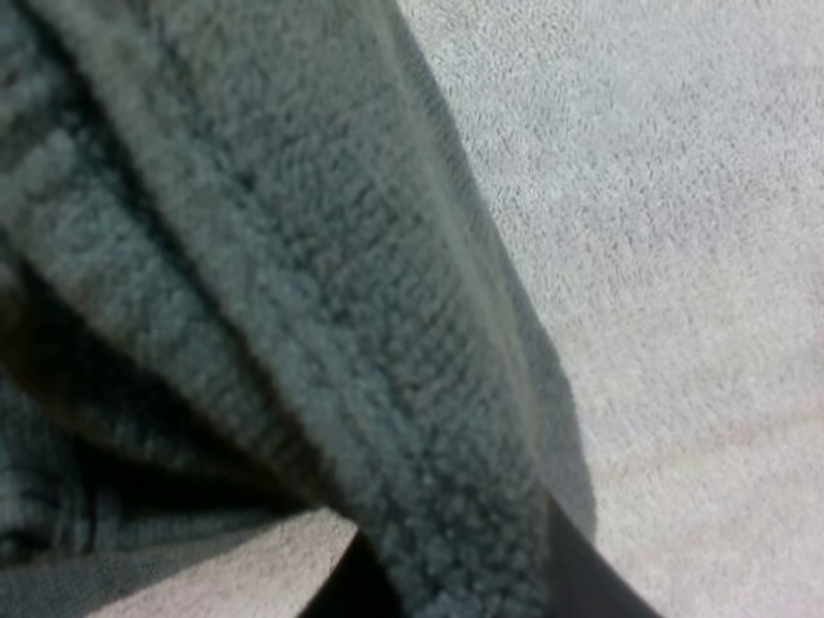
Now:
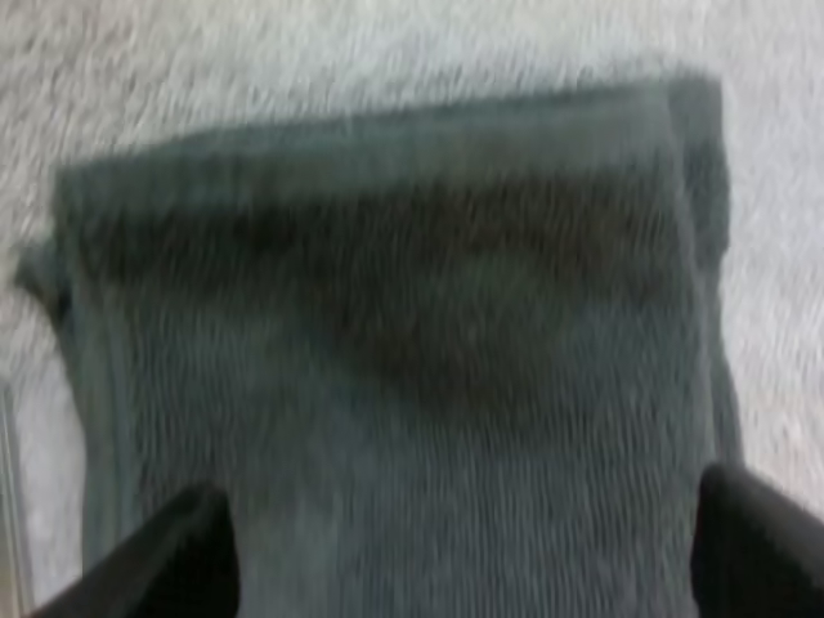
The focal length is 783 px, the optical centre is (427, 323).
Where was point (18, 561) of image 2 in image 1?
out of view
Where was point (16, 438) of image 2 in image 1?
out of view
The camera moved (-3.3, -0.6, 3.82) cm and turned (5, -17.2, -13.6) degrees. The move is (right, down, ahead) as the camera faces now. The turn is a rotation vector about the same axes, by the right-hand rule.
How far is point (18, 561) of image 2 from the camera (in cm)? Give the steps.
Match in image 1: out of view, so can't triangulate
Estimated depth ≈ 21.4 cm
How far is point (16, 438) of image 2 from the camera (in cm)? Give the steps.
Match in image 1: out of view, so can't triangulate
Estimated depth ≈ 20.8 cm
